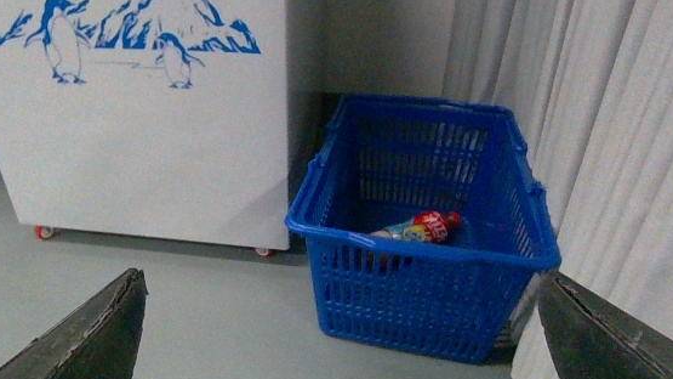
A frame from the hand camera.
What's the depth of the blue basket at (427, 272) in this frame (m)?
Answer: I'd say 0.647 m.
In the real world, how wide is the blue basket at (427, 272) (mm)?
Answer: Around 328 mm, I'd say.
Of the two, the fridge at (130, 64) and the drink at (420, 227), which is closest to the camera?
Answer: The fridge, by the look of it.
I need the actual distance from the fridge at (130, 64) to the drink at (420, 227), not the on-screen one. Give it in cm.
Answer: The distance is about 55.8 cm.
